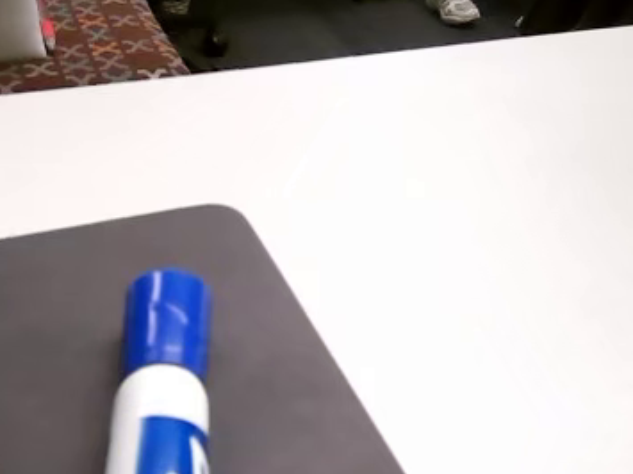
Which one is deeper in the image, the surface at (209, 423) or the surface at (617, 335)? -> the surface at (617, 335)
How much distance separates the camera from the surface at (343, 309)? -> 14.7 centimetres
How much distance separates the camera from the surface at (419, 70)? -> 25.0 centimetres
